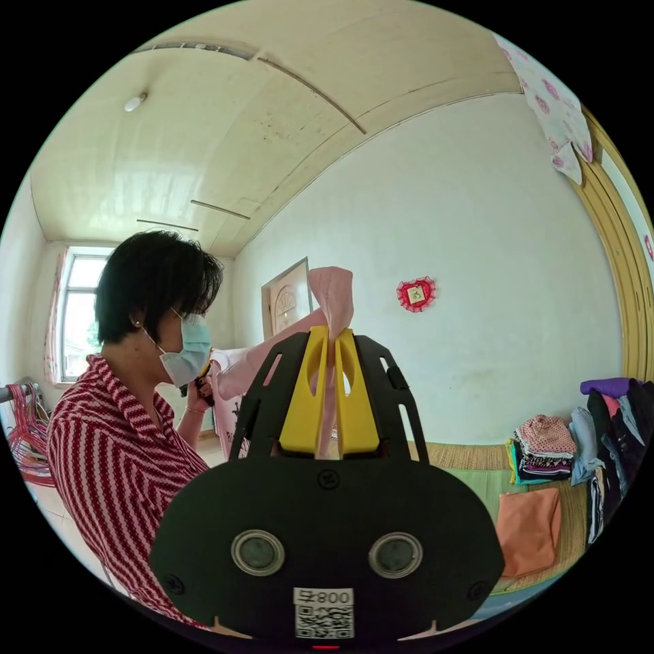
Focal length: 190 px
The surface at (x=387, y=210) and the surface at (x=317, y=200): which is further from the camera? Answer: The surface at (x=317, y=200)
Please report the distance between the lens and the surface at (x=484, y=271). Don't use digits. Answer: One hundred ten centimetres
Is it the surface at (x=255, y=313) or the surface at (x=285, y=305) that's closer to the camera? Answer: The surface at (x=285, y=305)
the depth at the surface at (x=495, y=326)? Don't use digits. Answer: One hundred seven centimetres
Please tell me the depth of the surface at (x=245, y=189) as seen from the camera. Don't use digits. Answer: Two hundred nineteen centimetres
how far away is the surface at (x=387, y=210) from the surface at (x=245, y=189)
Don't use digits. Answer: Two hundred ten centimetres
